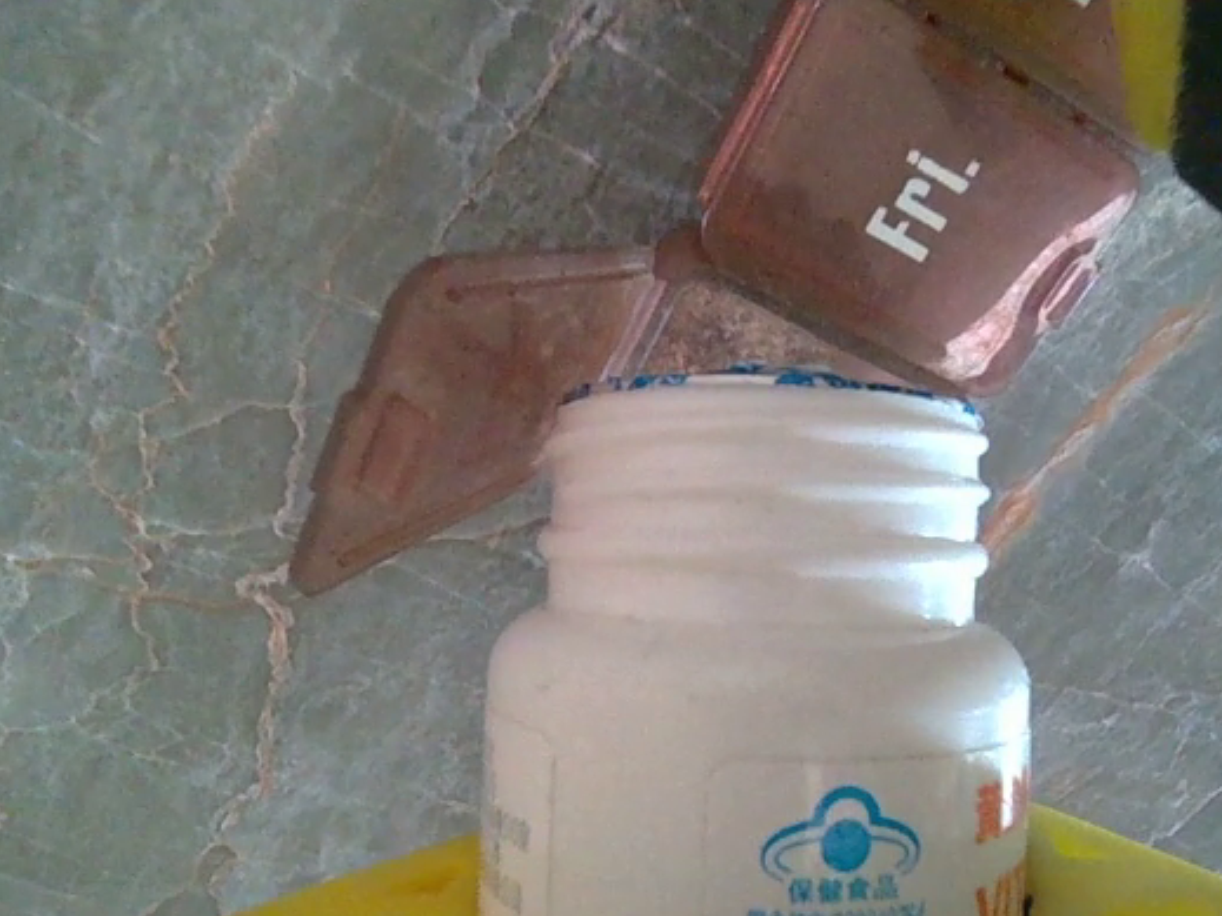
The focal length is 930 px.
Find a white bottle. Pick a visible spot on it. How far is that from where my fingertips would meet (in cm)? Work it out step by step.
Where the fingertips would meet: pixel (749, 860), depth ≈ 9.4 cm
White bottle: pixel (761, 780), depth ≈ 5.3 cm
Ahead = object depth - fingertip depth = 5.3 - 9.4 = -4.1 cm
Right of the fingertips ≈ 0.0 cm
Down from the fingertips ≈ -2.0 cm
Straight-line distance = sqrt(ahead^2 + right^2 + down^2) = sqrt((-4.1)^2 + 0.0^2 + (-2.0)^2) = 4.6 cm
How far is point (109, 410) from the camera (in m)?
0.113
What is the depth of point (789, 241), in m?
0.090
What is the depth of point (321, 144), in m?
0.101
